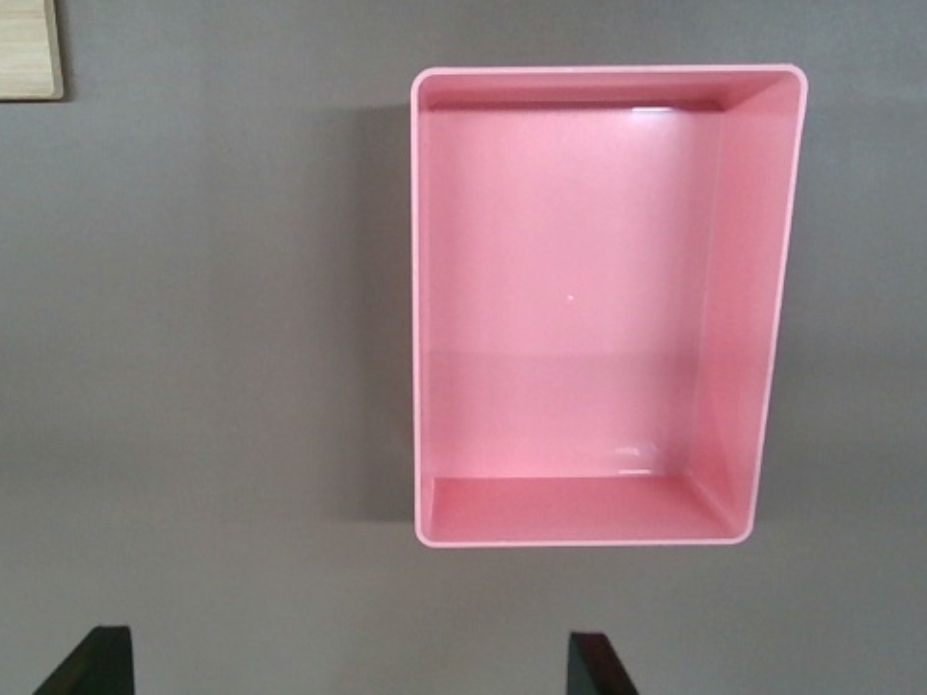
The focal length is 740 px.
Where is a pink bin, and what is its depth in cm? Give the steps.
Location: (754, 300)
Edge pixels: (414, 308), (781, 304)
Size in the image = √((781 - 414)² + (308 - 304)²) = 367 px
Physical size ≈ 25.8 cm
Distance from the camera = focal length · physical size / size in the image = 740 · 25.8 / 367 = 52.0 cm
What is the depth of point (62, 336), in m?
0.591
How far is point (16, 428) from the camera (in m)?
0.613
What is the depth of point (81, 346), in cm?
59.3
